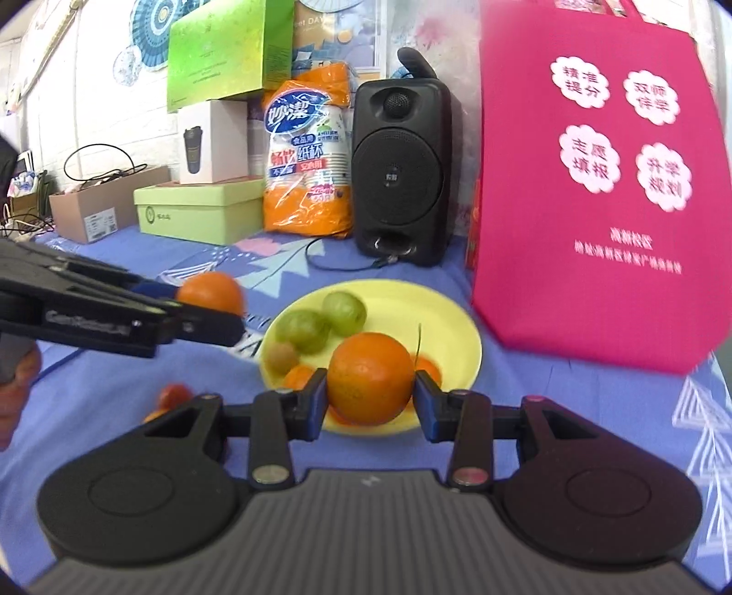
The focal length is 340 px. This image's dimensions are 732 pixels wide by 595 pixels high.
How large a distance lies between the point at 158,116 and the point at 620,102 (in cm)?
92.6

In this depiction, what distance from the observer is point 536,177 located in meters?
0.268

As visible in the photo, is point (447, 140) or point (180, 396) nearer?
point (180, 396)

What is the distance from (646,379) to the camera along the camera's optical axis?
234mm

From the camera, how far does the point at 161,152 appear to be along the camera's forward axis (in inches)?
27.53

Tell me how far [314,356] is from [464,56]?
445 millimetres

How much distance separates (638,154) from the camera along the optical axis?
0.242 m

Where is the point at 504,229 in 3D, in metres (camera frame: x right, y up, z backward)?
(0.115, 0.054, -0.270)

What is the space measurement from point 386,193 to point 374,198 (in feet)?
0.060

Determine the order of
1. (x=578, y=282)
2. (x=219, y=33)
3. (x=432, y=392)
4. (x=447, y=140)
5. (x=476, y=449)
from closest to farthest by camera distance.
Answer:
1. (x=476, y=449)
2. (x=432, y=392)
3. (x=578, y=282)
4. (x=447, y=140)
5. (x=219, y=33)

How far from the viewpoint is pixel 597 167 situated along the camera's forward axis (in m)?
0.257

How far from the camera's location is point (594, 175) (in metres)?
0.257

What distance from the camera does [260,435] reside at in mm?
70

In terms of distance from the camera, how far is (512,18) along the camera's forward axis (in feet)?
0.899

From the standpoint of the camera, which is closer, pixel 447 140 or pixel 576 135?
pixel 576 135

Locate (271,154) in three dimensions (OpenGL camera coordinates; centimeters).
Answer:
(-15.2, 21.7, -48.8)

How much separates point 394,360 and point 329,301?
18.1 cm

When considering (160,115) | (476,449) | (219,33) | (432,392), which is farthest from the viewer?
(160,115)

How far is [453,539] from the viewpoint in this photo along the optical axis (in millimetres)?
40

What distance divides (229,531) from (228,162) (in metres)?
0.613

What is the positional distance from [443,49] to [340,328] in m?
0.419

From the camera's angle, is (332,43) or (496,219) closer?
(496,219)

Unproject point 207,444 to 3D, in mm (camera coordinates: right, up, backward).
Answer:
(-37, -34, -66)
